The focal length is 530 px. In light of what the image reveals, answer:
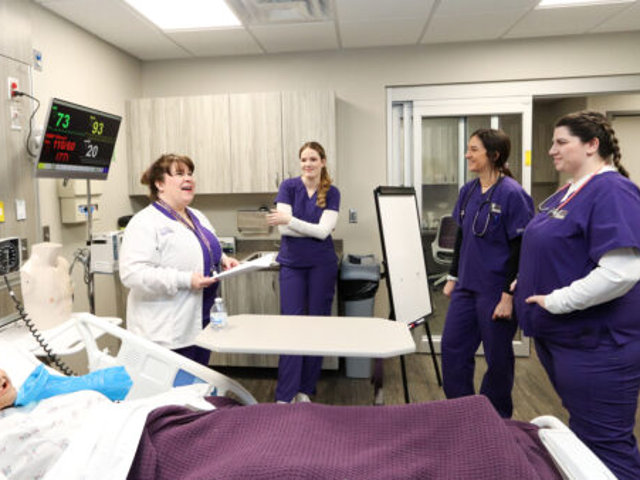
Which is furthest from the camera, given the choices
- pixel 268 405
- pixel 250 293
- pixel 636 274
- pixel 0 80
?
pixel 250 293

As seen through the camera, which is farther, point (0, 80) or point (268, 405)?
point (0, 80)

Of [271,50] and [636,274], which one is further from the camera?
[271,50]

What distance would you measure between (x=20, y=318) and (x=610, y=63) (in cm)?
415

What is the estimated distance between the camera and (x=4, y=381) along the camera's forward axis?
1.44 m

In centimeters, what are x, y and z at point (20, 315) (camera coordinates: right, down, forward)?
(-140, 35, 242)

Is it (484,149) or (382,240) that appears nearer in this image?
(484,149)

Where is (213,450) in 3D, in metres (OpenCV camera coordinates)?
(-0.26, 0.51, 1.28)

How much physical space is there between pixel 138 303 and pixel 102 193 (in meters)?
1.67

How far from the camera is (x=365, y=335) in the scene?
6.26 feet

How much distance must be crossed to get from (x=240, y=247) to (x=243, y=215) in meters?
0.36

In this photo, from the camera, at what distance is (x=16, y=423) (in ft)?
4.43

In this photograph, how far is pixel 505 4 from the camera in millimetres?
3206

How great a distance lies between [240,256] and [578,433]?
273 cm

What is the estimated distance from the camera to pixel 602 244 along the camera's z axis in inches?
68.9

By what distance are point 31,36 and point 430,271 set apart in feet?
11.1

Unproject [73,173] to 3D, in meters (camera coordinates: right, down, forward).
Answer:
(-1.26, -0.34, 2.66)

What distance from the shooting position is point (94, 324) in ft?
6.71

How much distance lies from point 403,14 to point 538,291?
2116 millimetres

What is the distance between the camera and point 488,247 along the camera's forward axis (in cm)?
249

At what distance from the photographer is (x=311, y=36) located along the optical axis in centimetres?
374

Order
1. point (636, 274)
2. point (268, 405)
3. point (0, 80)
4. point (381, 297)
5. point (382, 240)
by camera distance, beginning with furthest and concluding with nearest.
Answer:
point (381, 297) → point (382, 240) → point (0, 80) → point (636, 274) → point (268, 405)

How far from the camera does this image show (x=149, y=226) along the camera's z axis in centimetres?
218
